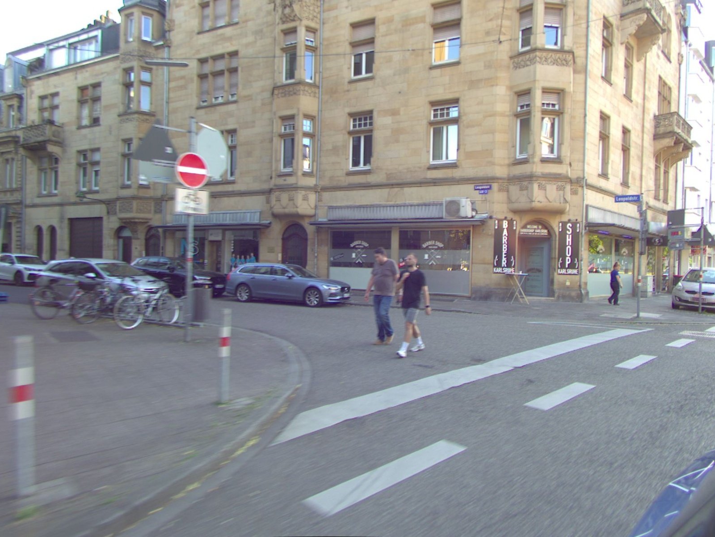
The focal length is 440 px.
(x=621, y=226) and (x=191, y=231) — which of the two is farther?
(x=191, y=231)

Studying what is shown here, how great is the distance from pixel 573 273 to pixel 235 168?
1579 centimetres

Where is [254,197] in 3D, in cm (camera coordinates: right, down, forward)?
(-503, -333, 2132)

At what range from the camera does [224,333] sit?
28.7 ft

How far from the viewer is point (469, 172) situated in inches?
688

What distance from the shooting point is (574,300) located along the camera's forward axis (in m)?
17.7

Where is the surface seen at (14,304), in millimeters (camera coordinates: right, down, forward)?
(-10306, 1052, 12646)

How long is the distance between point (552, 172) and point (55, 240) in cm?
2843

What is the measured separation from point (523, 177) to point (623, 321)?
6.17 m

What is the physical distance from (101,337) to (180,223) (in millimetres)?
16415

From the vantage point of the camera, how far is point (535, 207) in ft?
55.4

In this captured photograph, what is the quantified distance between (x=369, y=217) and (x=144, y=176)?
40.6 feet

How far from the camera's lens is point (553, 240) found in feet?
58.9

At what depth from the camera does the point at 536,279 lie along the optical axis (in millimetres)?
18722

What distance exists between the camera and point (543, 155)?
16623mm

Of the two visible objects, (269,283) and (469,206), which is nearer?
(269,283)

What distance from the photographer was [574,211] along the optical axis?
17.8 metres

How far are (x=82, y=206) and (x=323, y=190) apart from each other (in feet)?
54.6

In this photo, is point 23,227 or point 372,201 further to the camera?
point 23,227

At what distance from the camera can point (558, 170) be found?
16.7 m

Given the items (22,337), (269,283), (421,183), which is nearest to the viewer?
(22,337)

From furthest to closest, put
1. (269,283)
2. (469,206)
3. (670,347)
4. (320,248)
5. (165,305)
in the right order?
1. (320,248)
2. (469,206)
3. (269,283)
4. (165,305)
5. (670,347)

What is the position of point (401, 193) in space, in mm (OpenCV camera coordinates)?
(1822, -2973, 18506)
